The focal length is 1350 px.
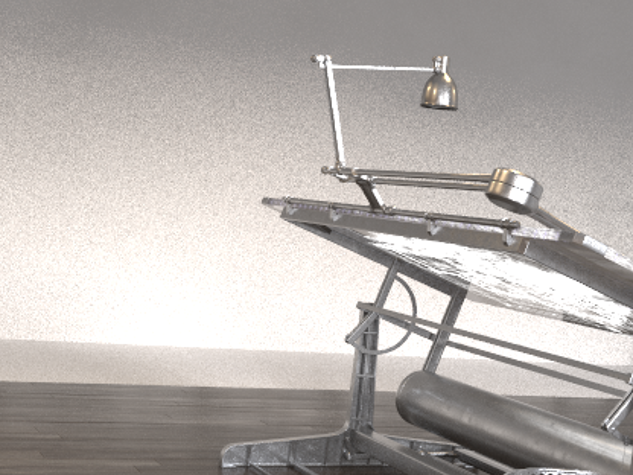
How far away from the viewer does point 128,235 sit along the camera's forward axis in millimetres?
7805

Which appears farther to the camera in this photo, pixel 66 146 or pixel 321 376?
pixel 66 146

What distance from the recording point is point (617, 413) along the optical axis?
3156 millimetres

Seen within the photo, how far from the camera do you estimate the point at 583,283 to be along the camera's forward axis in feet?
10.2

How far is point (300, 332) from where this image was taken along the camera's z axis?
8.21 meters

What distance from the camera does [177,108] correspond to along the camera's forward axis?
7862mm

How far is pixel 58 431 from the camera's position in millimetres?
4973

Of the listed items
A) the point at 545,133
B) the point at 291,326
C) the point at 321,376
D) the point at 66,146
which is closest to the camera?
the point at 321,376

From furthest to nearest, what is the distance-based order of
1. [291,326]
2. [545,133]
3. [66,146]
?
[545,133], [291,326], [66,146]

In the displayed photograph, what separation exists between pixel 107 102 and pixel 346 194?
1.52 meters

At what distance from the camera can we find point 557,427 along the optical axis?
3.79 m

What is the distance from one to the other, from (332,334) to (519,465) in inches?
173

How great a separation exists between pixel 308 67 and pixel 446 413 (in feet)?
13.5

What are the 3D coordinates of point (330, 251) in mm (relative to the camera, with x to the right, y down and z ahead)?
(92, 89, 8249)

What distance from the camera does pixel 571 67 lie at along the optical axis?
28.8ft

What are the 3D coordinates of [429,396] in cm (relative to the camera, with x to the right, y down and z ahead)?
(38, 53, 448)

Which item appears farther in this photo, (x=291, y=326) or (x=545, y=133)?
(x=545, y=133)

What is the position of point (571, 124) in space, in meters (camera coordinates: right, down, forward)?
(1.68, -0.75, 8.81)

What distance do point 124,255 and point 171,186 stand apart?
47 cm

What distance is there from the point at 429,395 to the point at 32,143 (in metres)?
3.78

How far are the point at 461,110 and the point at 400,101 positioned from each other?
43cm

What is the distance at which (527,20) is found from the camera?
8.64 metres

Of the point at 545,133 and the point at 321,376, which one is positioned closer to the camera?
the point at 321,376
